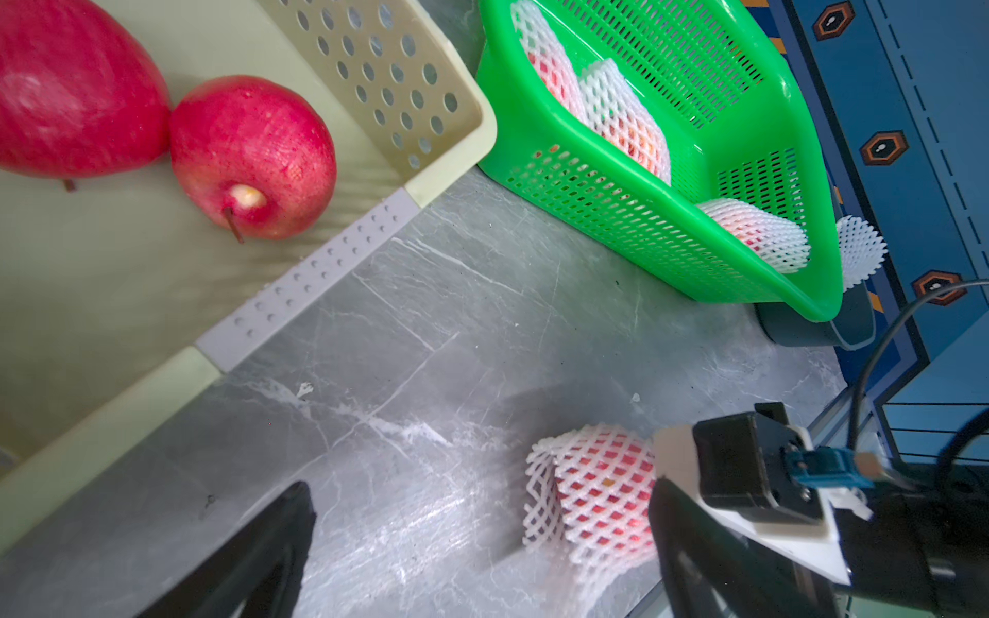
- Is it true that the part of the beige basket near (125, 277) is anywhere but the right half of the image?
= yes
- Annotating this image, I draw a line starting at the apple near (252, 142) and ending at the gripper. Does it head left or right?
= right
